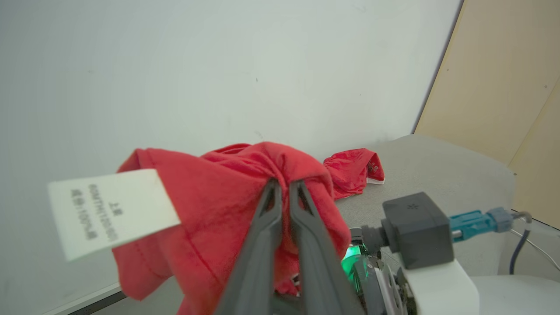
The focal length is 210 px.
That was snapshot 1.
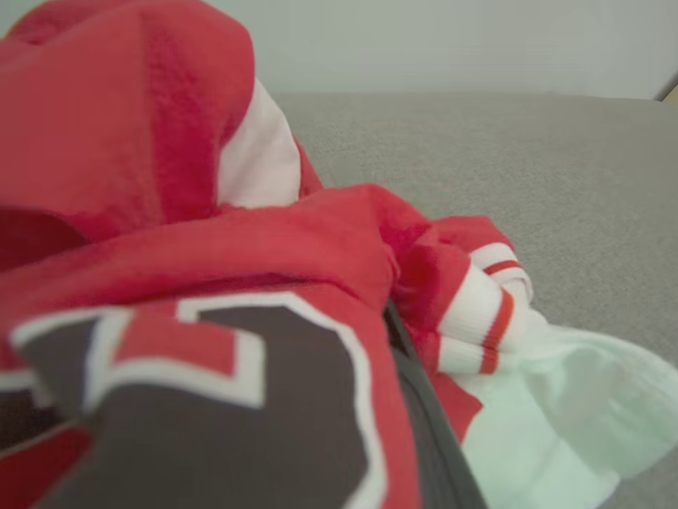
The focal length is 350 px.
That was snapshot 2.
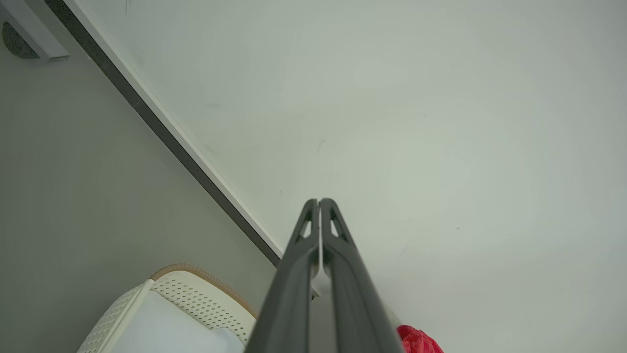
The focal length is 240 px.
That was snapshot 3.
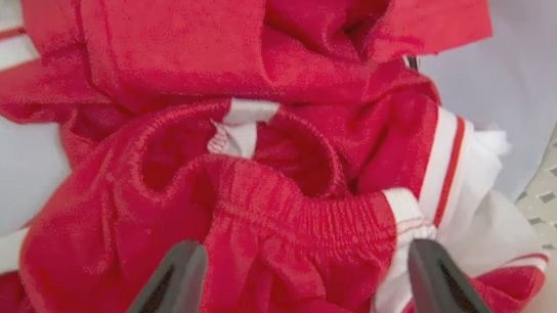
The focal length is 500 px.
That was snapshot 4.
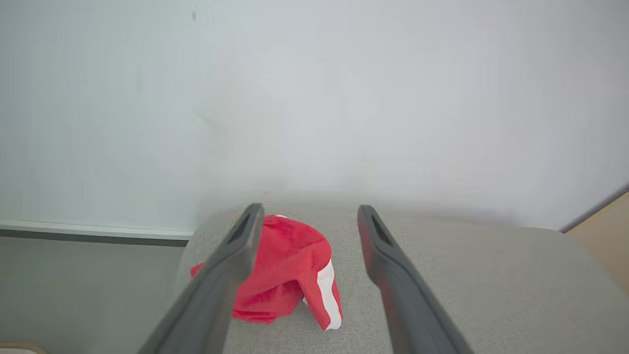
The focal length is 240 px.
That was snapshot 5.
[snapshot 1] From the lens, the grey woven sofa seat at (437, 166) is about 74.6 cm away.
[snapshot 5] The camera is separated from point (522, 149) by 46.2 cm.
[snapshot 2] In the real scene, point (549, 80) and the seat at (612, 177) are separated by 38.9 cm, point to point.
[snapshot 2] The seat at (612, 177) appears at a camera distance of 22.7 cm.
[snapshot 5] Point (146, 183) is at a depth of 52.0 cm.
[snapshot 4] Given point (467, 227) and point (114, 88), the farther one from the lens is point (467, 227).
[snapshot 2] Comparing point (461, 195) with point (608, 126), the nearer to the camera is point (461, 195).
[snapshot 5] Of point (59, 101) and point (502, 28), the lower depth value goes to point (502, 28).
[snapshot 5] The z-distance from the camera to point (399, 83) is 38.3 cm.
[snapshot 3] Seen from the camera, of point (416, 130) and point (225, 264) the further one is point (225, 264).
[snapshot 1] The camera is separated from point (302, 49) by 64.5 cm.
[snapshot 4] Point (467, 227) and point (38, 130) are 16.7 cm apart.
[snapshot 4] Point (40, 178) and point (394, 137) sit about 13.3 cm from each other.
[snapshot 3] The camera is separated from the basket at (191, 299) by 44.4 cm.
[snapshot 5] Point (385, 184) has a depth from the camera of 53.6 cm.
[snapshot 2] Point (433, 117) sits 24.3 cm from the camera.
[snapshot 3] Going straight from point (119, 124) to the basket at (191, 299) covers 42.7 cm.
